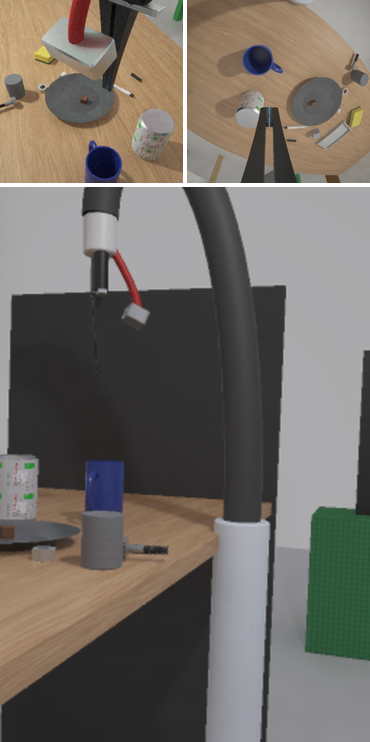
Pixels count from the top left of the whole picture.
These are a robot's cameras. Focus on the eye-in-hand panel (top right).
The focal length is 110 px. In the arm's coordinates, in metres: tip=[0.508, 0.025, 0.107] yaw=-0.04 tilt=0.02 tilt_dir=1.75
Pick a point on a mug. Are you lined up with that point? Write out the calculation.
Mug: at (259, 61)
Going straight down, the gripper lands at: (269, 67)
Gap right in the image ≈ -0.031 m
Gap up in the image ≈ 0.004 m
Image right, in the arm's axes = (cos(yaw), sin(yaw)) = (cos(-0.04), sin(-0.04)) = (0.999, -0.040)
Image up, in the arm's axes = (-sin(yaw), cos(yaw)) = (0.040, 0.999)
Move = gap right × image right + gap up × image up = -0.031 × (0.999, -0.040) + 0.004 × (0.040, 0.999) = (-0.031, 0.005) m
Target = tip + move = (0.508, 0.025) + (-0.031, 0.005) = (0.477, 0.030) m
Distance to move = √((-0.031)² + 0.005²) = 0.031 m
Lined up (within 0.02 m)? 0.031 ≥ 0.02, so no
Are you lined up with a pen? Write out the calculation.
Pen: at (295, 127)
Going straight down, the gripper lands at: (269, 67)
Gap right in the image ≈ 0.106 m
Gap up in the image ≈ -0.250 m
Image right, in the arm's axes = (cos(yaw), sin(yaw)) = (cos(-0.04), sin(-0.04)) = (0.999, -0.040)
Image up, in the arm's axes = (-sin(yaw), cos(yaw)) = (0.040, 0.999)
Move = gap right × image right + gap up × image up = 0.106 × (0.999, -0.040) + (-0.250) × (0.040, 0.999) = (0.096, -0.254) m
Target = tip + move = (0.508, 0.025) + (0.096, -0.254) = (0.604, -0.229) m
Distance to move = √(0.096² + (-0.254)²) = 0.272 m
Lined up (within 0.02 m)? 0.272 ≥ 0.02, so no
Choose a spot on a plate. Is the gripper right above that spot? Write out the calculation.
Plate: at (324, 99)
Going straight down, the gripper lands at: (269, 67)
Gap right in the image ≈ 0.202 m
Gap up in the image ≈ -0.129 m
Image right, in the arm's axes = (cos(yaw), sin(yaw)) = (cos(-0.04), sin(-0.04)) = (0.999, -0.040)
Image up, in the arm's axes = (-sin(yaw), cos(yaw)) = (0.040, 0.999)
Move = gap right × image right + gap up × image up = 0.202 × (0.999, -0.040) + (-0.129) × (0.040, 0.999) = (0.197, -0.137) m
Target = tip + move = (0.508, 0.025) + (0.197, -0.137) = (0.705, -0.112) m
Distance to move = √(0.197² + (-0.137)²) = 0.240 m
Lined up (within 0.02 m)? 0.240 ≥ 0.02, so no
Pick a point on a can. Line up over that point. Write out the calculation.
Can: at (249, 109)
Going straight down, the gripper lands at: (269, 67)
Gap right in the image ≈ -0.049 m
Gap up in the image ≈ -0.097 m
Image right, in the arm's axes = (cos(yaw), sin(yaw)) = (cos(-0.04), sin(-0.04)) = (0.999, -0.040)
Image up, in the arm's axes = (-sin(yaw), cos(yaw)) = (0.040, 0.999)
Move = gap right × image right + gap up × image up = -0.049 × (0.999, -0.040) + (-0.097) × (0.040, 0.999) = (-0.053, -0.095) m
Target = tip + move = (0.508, 0.025) + (-0.053, -0.095) = (0.455, -0.070) m
Distance to move = √((-0.053)² + (-0.095)²) = 0.109 m
Lined up before the move (within 0.02 m)? 0.109 ≥ 0.02, so no
